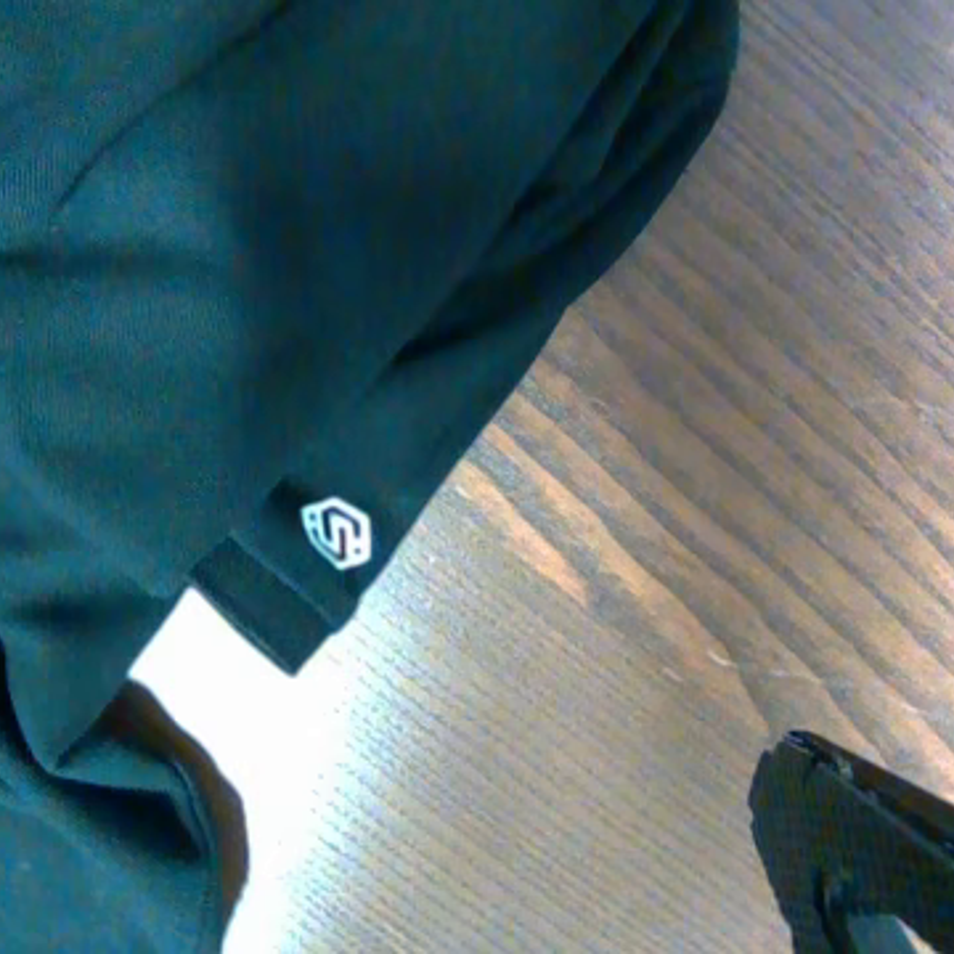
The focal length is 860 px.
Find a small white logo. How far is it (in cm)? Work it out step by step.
Location: (335, 526)
Endpoints: (313, 504), (367, 558)
Size in the image = sqrt((367 - 313)**2 + (558 - 504)**2) = 76 px
Physical size ~ 1.9 cm
Distance from the camera = focal length * physical size / size in the image = 860 * 1.9 / 76 = 21.5 cm
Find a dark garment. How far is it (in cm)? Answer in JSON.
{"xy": [6, 290], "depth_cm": 18.0}
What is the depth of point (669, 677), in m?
0.220
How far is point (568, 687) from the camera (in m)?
0.220
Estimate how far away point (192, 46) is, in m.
0.170
